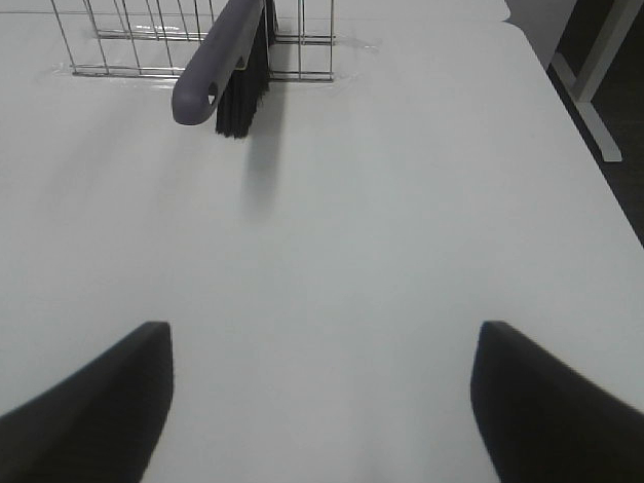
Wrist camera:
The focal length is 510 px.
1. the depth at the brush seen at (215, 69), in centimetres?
38.1 cm
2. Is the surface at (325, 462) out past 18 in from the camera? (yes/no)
No
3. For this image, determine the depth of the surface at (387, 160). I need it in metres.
0.513 m
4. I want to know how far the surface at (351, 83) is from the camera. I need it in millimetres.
594 mm
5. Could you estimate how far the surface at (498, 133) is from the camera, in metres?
0.543 m
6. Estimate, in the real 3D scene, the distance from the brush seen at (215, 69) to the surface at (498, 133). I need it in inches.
12.3 in
